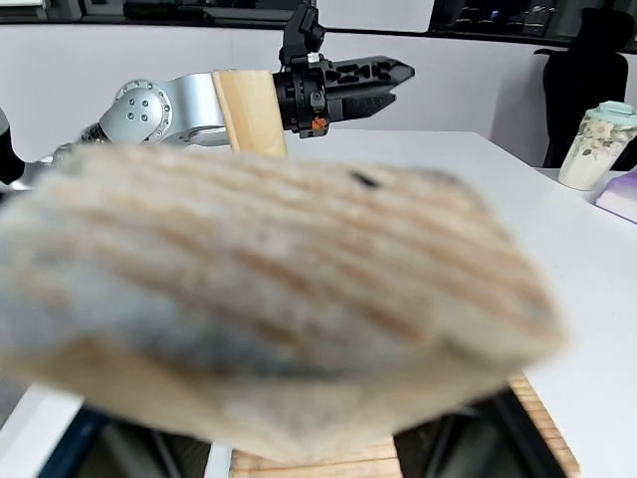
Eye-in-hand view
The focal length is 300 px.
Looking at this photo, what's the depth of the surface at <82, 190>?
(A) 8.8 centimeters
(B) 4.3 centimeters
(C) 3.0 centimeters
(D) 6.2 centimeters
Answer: (A)
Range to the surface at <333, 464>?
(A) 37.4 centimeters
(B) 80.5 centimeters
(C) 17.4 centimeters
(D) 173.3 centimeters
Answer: (C)
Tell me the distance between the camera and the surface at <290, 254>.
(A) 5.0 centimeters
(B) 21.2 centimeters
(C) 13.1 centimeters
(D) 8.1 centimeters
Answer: (D)
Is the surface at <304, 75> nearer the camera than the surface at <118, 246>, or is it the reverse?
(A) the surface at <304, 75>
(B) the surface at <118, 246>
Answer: (B)
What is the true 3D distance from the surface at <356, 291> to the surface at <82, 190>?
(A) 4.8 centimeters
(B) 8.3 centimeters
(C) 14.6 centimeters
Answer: (B)
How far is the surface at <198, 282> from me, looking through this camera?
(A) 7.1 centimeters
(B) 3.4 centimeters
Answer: (A)
